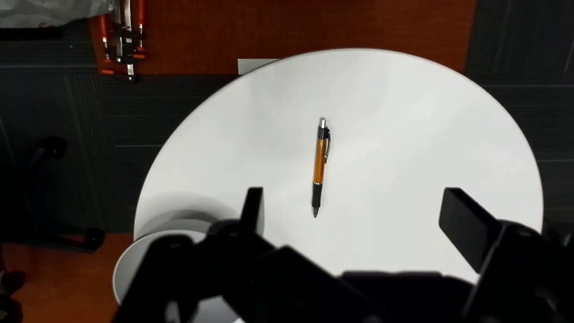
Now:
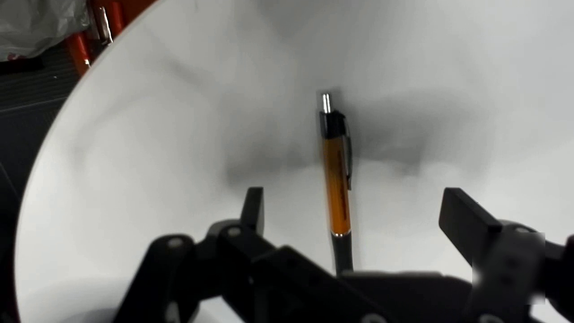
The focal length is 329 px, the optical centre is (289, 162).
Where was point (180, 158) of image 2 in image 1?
[250, 136]
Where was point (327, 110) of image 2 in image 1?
[323, 126]
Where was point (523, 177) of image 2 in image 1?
[400, 169]
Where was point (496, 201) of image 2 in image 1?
[387, 178]
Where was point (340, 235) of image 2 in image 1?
[318, 183]
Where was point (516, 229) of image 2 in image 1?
on the gripper
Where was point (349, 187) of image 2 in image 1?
[325, 161]
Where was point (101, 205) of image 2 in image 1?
[204, 153]
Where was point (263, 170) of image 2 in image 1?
[287, 148]
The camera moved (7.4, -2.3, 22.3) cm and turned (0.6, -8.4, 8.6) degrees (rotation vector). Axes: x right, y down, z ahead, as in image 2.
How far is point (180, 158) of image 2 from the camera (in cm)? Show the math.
Same point in image 1: (250, 136)
Lens distortion: small
Corrected for the turn = (250, 136) rotated by (-0.6, 8.4, -8.6) degrees = (295, 142)
Disparity in x = 295 - 180 = 115 px
Pixels from centre = 295 - 289 = 6 px
Depth = (focal length * move right - pixels from centre * move ahead) / disparity = (329 * 7.4 - 6 * 22.3) / 115 = (2434.6 - 133.8) / 115 = 2300.8 / 115 = 20.0 cm
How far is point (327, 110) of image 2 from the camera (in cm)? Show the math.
Same point in image 1: (323, 126)
Lens distortion: small
Corrected for the turn = (323, 126) rotated by (-0.6, 8.4, -8.6) degrees = (367, 120)
Disparity in x = 367 - 327 = 40 px
Pixels from centre = 367 - 289 = 78 px
Depth = (focal length * move right - pixels from centre * move ahead) / disparity = (329 * 7.4 - 78 * 22.3) / 40 = (2434.6 - 1739.4) / 40 = 695.2 / 40 = 17.4 cm
